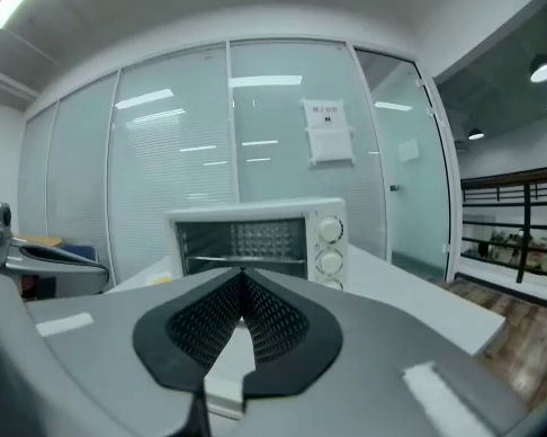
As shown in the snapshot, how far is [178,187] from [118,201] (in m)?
0.547

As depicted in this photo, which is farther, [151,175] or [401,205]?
[401,205]

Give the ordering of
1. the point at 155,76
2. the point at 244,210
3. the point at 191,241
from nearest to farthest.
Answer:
the point at 244,210 < the point at 191,241 < the point at 155,76

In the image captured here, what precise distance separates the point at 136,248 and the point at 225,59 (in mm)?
1651

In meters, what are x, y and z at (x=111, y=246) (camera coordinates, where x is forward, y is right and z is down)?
(1.004, -1.263, 0.286)

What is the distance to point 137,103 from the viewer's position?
2.889ft

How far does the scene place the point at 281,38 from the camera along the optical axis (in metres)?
0.930

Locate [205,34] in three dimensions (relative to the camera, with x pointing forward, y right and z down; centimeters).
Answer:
(84.0, -53.0, -156.2)

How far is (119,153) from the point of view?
3.032ft

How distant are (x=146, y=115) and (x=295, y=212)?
138.4 cm

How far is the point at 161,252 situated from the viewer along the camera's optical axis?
3.486ft

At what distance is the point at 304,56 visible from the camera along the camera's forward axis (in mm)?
986

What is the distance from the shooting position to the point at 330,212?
1.044ft

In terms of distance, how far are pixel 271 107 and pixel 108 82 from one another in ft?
5.287

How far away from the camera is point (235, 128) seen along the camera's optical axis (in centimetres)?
101.7

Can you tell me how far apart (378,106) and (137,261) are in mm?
2311

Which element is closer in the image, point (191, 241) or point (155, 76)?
point (191, 241)

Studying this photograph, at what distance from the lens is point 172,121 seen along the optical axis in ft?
3.111

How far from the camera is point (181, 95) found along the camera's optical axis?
3.036ft

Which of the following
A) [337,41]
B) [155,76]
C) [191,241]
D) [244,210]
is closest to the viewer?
[244,210]

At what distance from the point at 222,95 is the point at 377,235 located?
1546 mm

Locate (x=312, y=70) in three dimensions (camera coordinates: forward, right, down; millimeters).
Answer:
(1009, 351, -1121)
